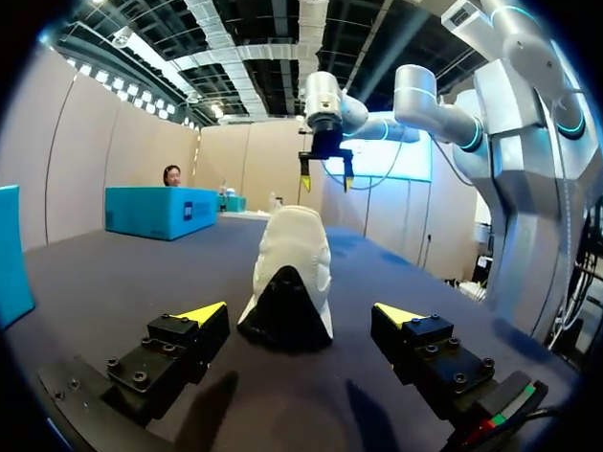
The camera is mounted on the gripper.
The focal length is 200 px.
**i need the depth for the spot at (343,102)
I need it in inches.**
19.7 in

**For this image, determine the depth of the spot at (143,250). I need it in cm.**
34.0 cm

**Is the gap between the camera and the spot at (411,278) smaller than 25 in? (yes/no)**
yes

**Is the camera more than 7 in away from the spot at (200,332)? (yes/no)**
no

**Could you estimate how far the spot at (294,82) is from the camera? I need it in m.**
4.505 m

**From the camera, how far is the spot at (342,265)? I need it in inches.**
17.1 in

